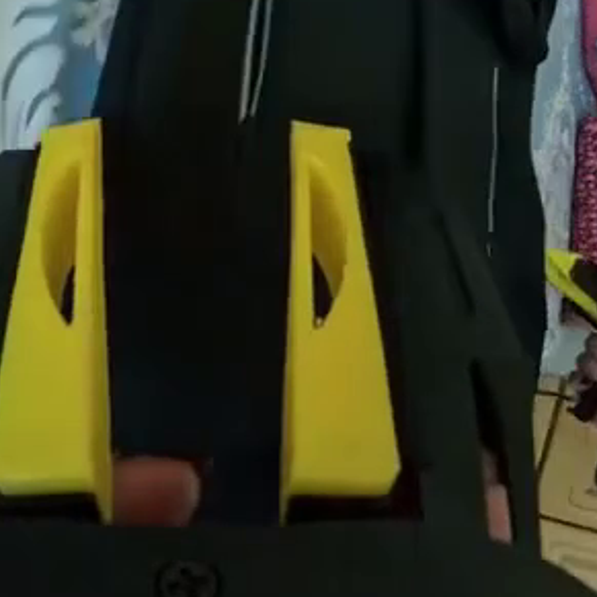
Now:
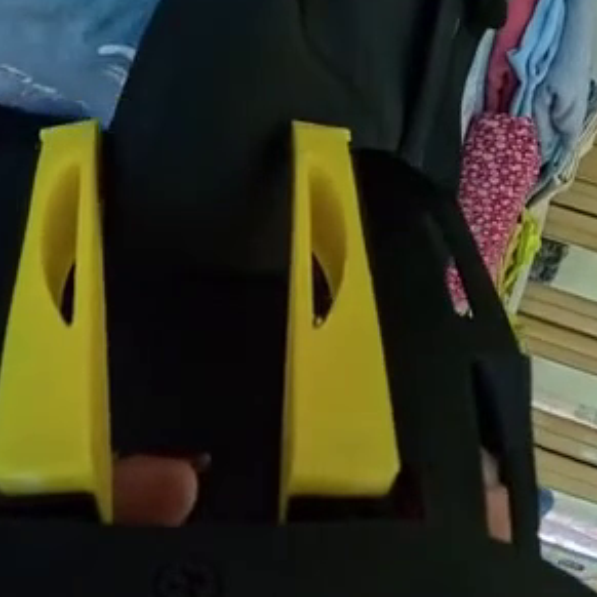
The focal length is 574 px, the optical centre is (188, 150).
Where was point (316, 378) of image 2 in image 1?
on the gripper
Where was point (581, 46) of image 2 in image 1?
out of view
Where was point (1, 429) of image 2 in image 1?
on the gripper
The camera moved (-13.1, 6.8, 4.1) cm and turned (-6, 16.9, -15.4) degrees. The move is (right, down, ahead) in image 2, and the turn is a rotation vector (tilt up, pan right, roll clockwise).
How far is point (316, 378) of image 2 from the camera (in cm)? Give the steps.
Match in image 1: it moves with the camera, so can't triangulate
Estimated depth ≈ 7.2 cm
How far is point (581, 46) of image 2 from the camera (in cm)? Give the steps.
Match in image 1: out of view, so can't triangulate
Estimated depth ≈ 108.3 cm
